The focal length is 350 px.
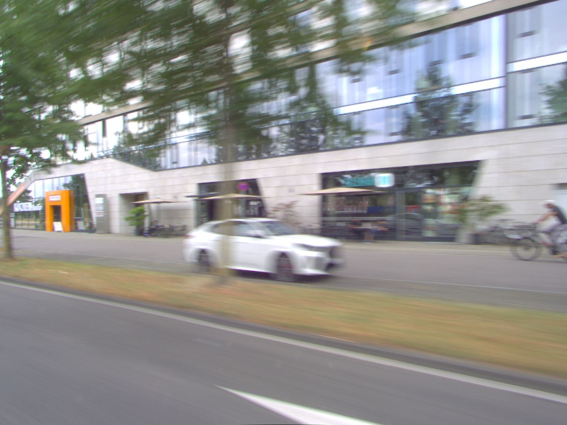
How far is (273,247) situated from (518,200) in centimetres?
1255

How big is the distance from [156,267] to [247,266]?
407 cm

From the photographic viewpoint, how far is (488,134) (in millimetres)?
15881

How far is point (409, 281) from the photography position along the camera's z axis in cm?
866

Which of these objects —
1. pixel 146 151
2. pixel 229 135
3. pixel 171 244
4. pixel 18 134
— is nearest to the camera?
pixel 229 135

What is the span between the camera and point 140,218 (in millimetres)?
27932

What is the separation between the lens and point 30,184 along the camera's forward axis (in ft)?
129

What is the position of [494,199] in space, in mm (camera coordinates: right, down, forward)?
(9488, -560, 15737)

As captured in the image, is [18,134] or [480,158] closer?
[18,134]

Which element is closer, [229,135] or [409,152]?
[229,135]

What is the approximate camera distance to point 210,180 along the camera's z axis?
24.8 metres

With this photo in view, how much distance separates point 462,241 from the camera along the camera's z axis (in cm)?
1640

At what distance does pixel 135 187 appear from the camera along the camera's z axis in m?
29.3

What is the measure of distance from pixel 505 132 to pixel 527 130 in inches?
31.0

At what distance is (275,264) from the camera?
8462 mm

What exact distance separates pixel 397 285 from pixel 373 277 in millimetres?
1323

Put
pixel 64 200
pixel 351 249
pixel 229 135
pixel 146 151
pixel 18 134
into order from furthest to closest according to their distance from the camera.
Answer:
pixel 64 200 → pixel 351 249 → pixel 18 134 → pixel 146 151 → pixel 229 135

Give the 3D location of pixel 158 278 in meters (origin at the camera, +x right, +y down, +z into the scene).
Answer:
(-3.06, 1.56, 8.48)

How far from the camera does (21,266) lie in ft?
33.6

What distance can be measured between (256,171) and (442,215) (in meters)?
11.3

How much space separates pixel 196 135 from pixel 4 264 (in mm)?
8314

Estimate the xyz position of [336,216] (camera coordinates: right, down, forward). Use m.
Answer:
(3.20, 0.23, 21.18)

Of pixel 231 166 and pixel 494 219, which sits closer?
pixel 231 166
